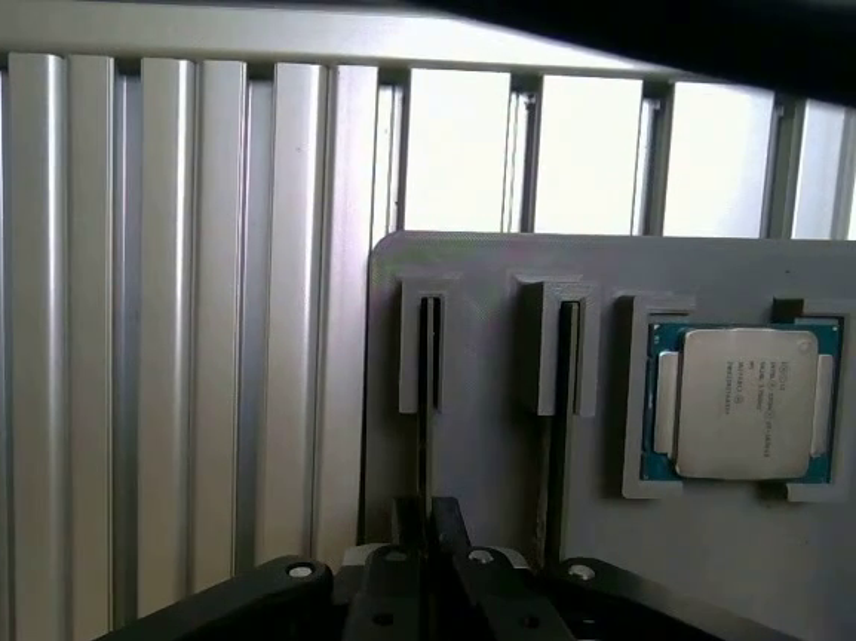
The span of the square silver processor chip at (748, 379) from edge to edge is 3.8 centimetres.
